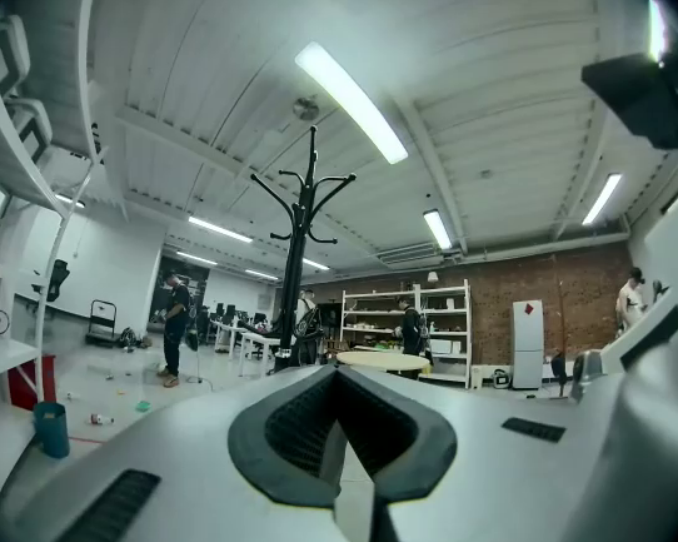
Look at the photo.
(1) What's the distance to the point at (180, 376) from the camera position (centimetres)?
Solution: 203 centimetres
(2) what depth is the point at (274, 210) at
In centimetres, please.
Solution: 301 centimetres
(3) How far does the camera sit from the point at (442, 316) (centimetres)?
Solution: 359 centimetres
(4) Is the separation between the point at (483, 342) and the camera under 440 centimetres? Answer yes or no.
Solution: yes
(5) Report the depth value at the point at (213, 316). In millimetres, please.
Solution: 4573 millimetres
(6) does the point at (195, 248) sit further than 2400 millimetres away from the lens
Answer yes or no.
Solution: yes
